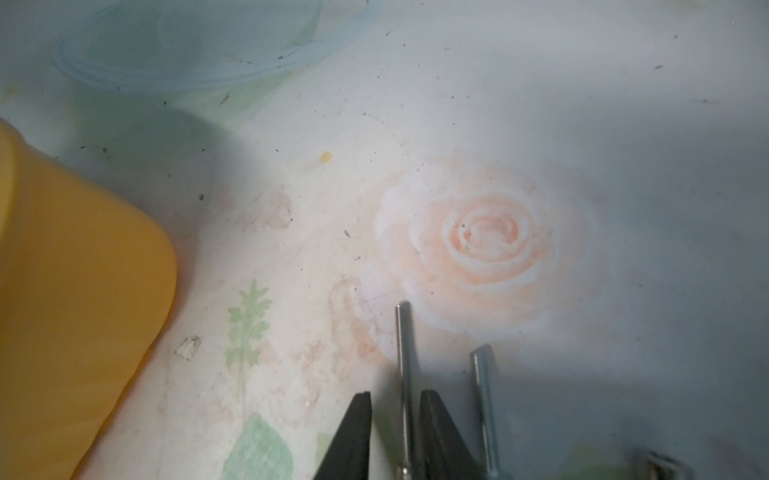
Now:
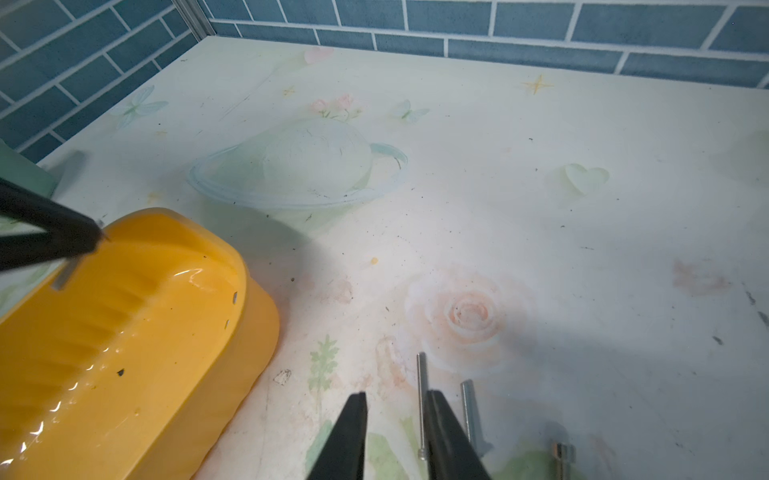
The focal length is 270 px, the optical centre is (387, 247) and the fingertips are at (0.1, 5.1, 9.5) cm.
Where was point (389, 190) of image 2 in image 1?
[349, 40]
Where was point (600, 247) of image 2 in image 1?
[731, 97]
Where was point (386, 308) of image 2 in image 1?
[346, 232]
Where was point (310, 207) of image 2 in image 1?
[227, 82]
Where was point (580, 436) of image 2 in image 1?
[690, 439]
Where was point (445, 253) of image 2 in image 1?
[444, 135]
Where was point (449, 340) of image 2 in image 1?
[451, 279]
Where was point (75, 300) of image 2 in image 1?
out of view
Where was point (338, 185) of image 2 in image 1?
[269, 43]
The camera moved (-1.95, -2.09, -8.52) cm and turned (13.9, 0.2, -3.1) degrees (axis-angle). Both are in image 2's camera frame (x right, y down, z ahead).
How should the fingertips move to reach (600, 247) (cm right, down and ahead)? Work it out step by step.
Same point in image 1: (731, 97)
Lens distortion: small
Without the rotation = (731, 97) rotated by (-13.9, -0.2, 3.1) degrees = (704, 191)
Shift in x = 704 - 600 = 104 px
Pixels from centre = 704 - 387 = 317 px
Depth = (focal length * move right - pixels from centre * move ahead) / shift = (270 * (-1.95) - 317 * (-8.52)) / 104 = (-526.5 - (-2700.84)) / 104 = 2174.34 / 104 = 20.9 cm
Right of the camera = (x - centre x) * depth / focal length = (600 - 387) * 20.9 / 270 = 16.5 cm
Down from the camera = (y - centre y) * depth / focal length = (247 - 247) * 20.9 / 270 = 0.0 cm
Offset = (right, down, depth) - fingertips = (16.5, 0.0, 20.9) - (0.1, 5.1, 9.5) = (16.4, -5.1, 11.4) cm
Between the fingers? no
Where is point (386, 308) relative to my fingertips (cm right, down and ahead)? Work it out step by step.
Same point in image 1: (346, 232)
Lens distortion: small
Without the rotation = (346, 232) rotated by (-13.9, -0.2, 3.1) degrees = (343, 296)
Shift in x = 343 - 386 = -43 px
Pixels from centre = 343 - 387 = -44 px
Depth = (focal length * move right - pixels from centre * move ahead) / shift = (270 * (-1.95) - (-44) * (-8.52)) / (-43) = (-526.5 - 374.88) / (-43) = -901.38 / (-43) = 21.0 cm
Right of the camera: about 0.0 cm
Down from the camera: about 4.4 cm
Offset = (right, down, depth) - fingertips = (0.0, 4.4, 21.0) - (0.1, 5.1, 9.5) = (-0.1, -0.7, 11.5) cm
Between the fingers? no
